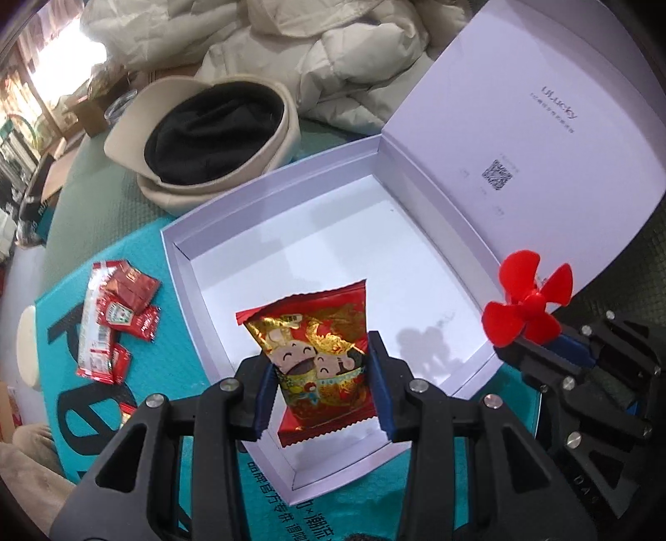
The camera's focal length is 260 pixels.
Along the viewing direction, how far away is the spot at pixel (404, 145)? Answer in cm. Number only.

19.8

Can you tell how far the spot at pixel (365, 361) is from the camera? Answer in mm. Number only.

103

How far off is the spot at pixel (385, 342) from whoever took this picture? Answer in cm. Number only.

20.4

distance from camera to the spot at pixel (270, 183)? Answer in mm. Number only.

211

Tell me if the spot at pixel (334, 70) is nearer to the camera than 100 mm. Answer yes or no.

no

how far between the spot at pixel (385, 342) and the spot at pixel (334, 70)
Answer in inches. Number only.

11.4

